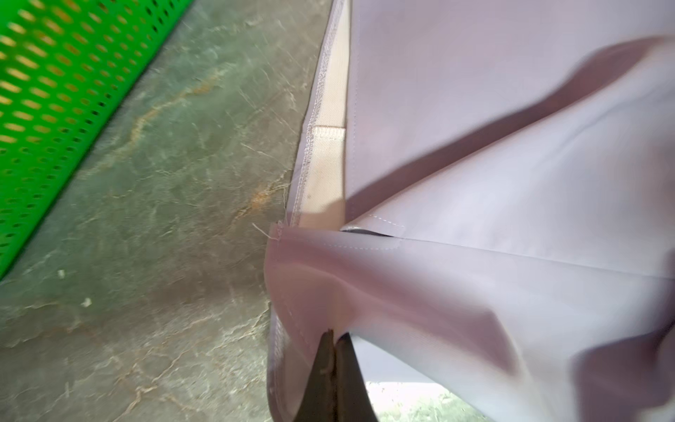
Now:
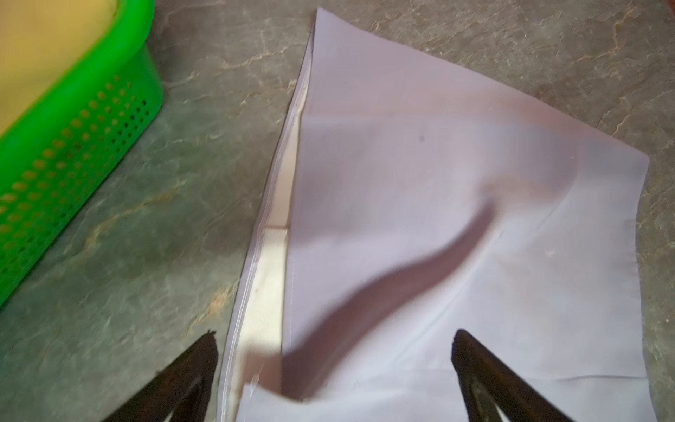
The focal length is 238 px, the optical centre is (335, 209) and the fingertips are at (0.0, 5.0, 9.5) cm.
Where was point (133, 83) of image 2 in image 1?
out of view
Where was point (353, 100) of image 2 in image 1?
out of view
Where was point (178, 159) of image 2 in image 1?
[216, 49]
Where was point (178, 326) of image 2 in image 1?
[220, 219]
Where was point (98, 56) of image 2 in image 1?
out of view
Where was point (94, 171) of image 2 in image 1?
[133, 47]
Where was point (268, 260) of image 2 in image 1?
[321, 162]
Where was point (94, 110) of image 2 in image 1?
out of view
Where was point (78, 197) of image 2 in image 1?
[120, 79]
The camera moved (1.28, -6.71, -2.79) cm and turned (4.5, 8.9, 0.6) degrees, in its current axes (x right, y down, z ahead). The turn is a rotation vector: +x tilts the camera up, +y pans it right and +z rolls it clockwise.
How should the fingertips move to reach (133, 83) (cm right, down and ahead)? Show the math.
Same point in image 1: out of view, so can't triangulate
Depth: about 17.1 cm
Right of the camera: about -14.6 cm
Down from the camera: about -8.5 cm
Offset = (right, down, depth) - fingertips = (-14.6, -8.5, 17.1) - (0.0, 5.0, 9.5) = (-14.6, -13.5, 7.6) cm
Between the fingers? no
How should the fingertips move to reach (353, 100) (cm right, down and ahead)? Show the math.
Same point in image 1: out of view, so can't triangulate
Depth: about 25.4 cm
Right of the camera: about 1.9 cm
Down from the camera: about -10.9 cm
Offset = (right, down, depth) - fingertips = (1.9, -10.9, 25.4) - (0.0, 5.0, 9.5) = (1.9, -15.9, 15.9) cm
Between the fingers? no
